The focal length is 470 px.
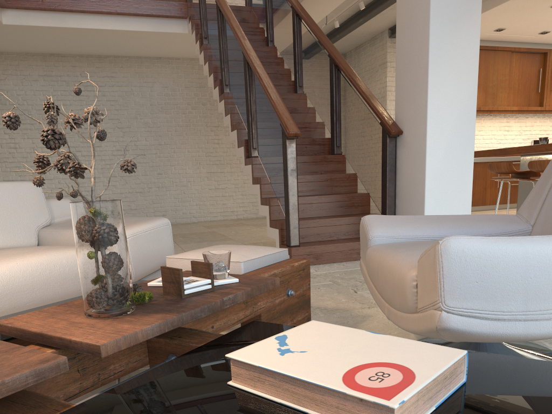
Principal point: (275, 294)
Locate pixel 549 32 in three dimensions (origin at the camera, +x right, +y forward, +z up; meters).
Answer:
(4.36, 7.51, 4.19)

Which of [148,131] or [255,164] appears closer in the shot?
[255,164]

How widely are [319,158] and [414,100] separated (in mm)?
1266

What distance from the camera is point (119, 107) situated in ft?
26.6

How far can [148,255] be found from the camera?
2474 mm

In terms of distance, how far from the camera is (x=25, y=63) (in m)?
7.55

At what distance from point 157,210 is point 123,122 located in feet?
5.22

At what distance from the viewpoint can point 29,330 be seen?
1.07m

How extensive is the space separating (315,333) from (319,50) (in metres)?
4.90

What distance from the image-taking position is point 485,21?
6.86 metres

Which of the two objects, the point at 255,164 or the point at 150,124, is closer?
the point at 255,164

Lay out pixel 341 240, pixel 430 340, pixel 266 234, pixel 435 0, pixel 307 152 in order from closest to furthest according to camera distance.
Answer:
pixel 430 340
pixel 435 0
pixel 341 240
pixel 307 152
pixel 266 234

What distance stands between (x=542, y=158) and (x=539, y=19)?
3307 millimetres

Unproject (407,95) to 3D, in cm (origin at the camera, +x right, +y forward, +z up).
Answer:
(104, 373, 158)

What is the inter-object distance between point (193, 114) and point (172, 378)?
27.8 feet

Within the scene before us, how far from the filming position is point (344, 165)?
15.9ft

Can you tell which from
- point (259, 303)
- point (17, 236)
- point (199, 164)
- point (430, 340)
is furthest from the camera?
point (199, 164)

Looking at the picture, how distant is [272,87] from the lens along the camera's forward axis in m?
3.96

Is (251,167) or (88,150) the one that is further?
(88,150)

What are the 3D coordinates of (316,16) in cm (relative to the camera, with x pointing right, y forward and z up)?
(56, 647, 383)

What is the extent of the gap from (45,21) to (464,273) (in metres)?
7.27

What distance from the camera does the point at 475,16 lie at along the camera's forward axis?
348 cm

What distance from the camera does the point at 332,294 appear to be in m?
2.87
